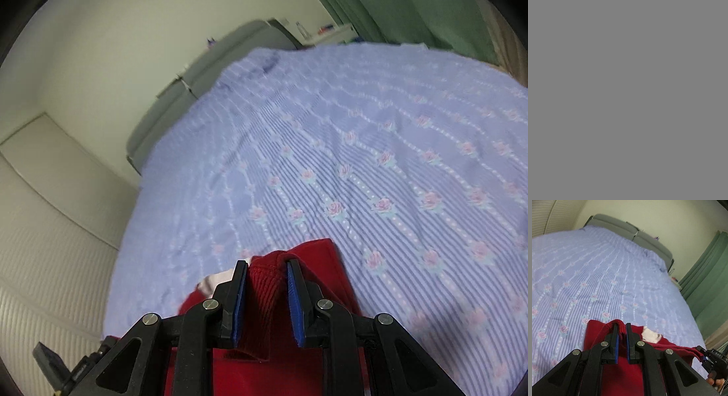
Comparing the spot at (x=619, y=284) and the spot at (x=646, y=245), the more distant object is the spot at (x=646, y=245).
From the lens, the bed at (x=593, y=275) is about 345 mm away.
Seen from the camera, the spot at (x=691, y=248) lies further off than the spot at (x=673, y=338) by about 1232 mm.
